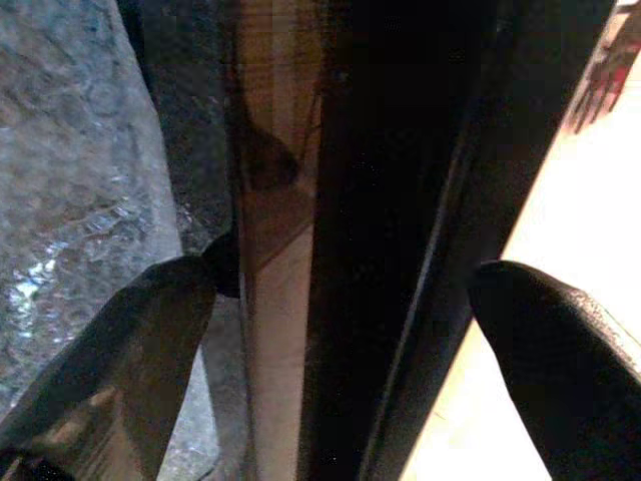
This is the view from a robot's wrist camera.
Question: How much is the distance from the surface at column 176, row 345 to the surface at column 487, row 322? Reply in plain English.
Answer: The surface at column 176, row 345 and the surface at column 487, row 322 sit about 2.7 inches from each other.

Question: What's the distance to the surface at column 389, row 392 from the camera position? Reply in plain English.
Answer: The picture puts the surface at column 389, row 392 at a depth of 5.8 inches.

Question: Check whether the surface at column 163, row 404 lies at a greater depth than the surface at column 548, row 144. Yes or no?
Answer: no

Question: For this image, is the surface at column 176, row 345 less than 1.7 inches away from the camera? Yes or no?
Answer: no

